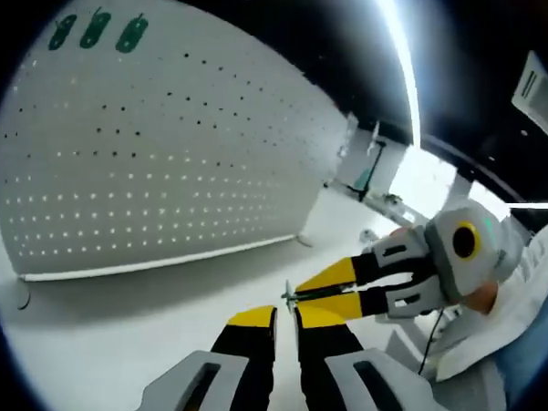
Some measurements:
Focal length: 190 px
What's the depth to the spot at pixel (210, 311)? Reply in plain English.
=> The range from the camera to the spot at pixel (210, 311) is 0.237 meters.
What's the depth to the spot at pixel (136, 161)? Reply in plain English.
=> The range from the camera to the spot at pixel (136, 161) is 0.187 meters.
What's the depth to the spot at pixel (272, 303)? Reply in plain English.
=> The range from the camera to the spot at pixel (272, 303) is 0.295 meters.
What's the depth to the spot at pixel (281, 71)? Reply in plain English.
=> The range from the camera to the spot at pixel (281, 71) is 0.260 meters.
